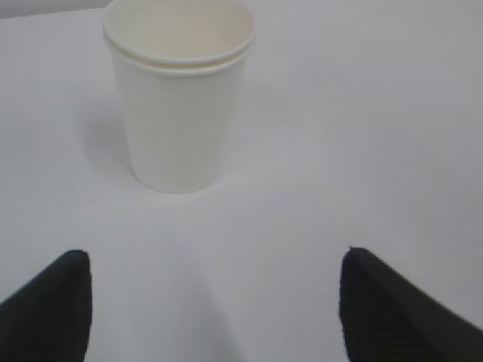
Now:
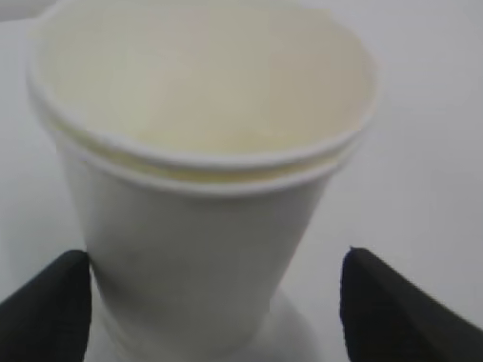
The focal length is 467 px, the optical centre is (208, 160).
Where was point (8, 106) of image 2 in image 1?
[79, 60]
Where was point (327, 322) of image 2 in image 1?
[257, 172]
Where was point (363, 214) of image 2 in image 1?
[293, 126]
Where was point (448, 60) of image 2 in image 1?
[387, 39]
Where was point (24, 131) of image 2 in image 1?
[90, 75]
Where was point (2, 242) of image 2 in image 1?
[81, 129]
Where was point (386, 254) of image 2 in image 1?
[301, 145]
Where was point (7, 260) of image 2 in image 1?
[84, 136]
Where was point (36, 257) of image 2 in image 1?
[100, 136]
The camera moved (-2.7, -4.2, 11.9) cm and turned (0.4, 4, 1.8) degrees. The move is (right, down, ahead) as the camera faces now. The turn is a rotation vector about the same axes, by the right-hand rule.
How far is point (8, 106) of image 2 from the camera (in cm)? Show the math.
In image 1: (79, 60)
Lens distortion: small
With the camera's turn undone = (79, 60) rotated by (-0.4, -4, -1.8) degrees = (40, 66)
Disparity in y = 66 - 106 = -40 px
Pixels from centre = 66 - 160 = -94 px
Depth = (focal length * move down - pixels from centre * move ahead) / disparity = (467 * (-4.2) - (-94) * 11.9) / (-40) = (-1961.4 - (-1118.6)) / (-40) = -842.8 / (-40) = 21.1 cm
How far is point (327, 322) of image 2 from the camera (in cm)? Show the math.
In image 1: (257, 172)
Lens distortion: small
With the camera's turn undone = (257, 172) rotated by (-0.4, -4, -1.8) degrees = (225, 174)
Disparity in y = 174 - 322 = -148 px
Pixels from centre = 174 - 160 = 14 px
Depth = (focal length * move down - pixels from centre * move ahead) / disparity = (467 * (-4.2) - 14 * 11.9) / (-148) = (-1961.4 - 166.6) / (-148) = -2128 / (-148) = 14.4 cm
